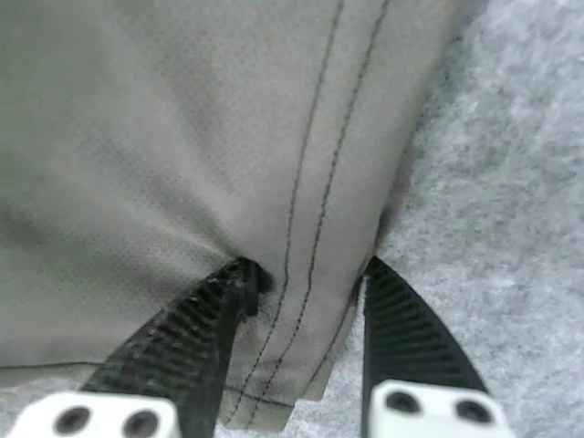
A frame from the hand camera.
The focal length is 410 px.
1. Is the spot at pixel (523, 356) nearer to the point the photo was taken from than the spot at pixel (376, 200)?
nope
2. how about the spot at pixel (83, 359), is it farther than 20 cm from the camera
nope
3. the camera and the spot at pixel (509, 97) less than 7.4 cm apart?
nope
